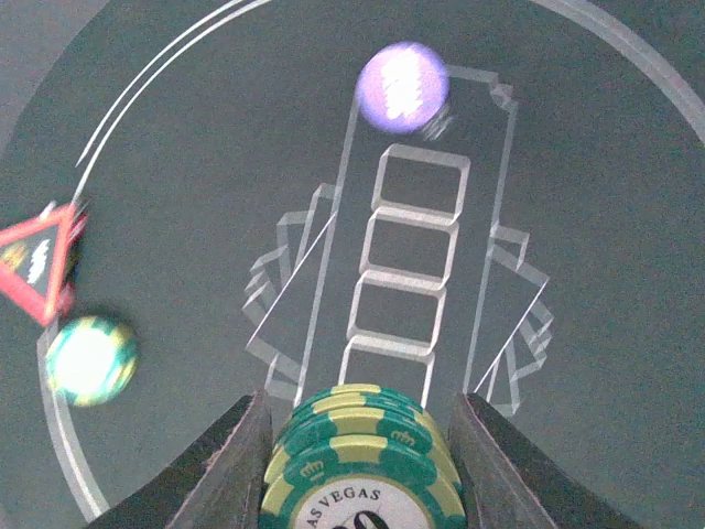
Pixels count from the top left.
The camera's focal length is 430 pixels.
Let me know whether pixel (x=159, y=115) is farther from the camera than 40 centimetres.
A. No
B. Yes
A
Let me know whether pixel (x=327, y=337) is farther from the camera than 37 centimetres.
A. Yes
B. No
B
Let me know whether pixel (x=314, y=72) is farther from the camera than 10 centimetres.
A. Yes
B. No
A
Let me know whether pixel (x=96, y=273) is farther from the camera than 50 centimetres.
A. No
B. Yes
A
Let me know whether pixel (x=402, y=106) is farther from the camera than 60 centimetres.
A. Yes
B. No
B
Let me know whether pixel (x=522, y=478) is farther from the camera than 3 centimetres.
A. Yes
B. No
A
